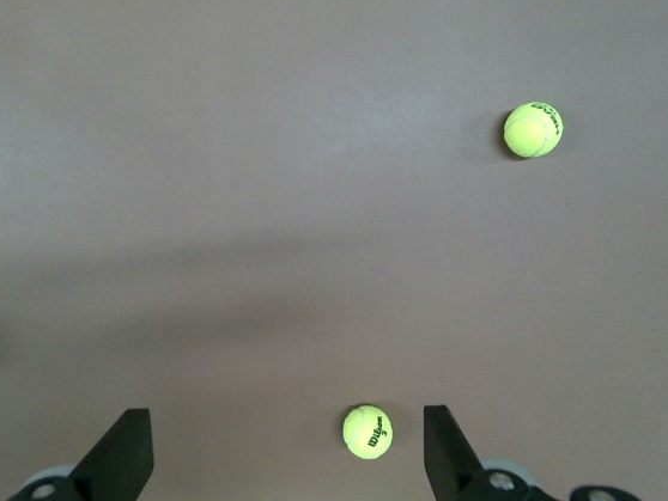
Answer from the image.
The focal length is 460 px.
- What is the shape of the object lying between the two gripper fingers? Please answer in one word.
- Spherical
- Compute the depth of the tennis ball located at <366, 432> in camera coordinates. Use centimetres.
- The tennis ball located at <366, 432> lies at roughly 61.5 cm from the camera.
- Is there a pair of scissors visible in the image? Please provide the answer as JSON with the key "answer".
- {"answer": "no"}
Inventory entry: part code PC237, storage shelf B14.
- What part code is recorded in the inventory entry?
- The recorded part code is PC237.
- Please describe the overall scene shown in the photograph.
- Two yellow-green tennis balls rest on a plain grey surface, one toward the upper right and the other near the bottom. Two dark gripper fingers extend into view from the bottom edge, and soft shadows fall across the surface.
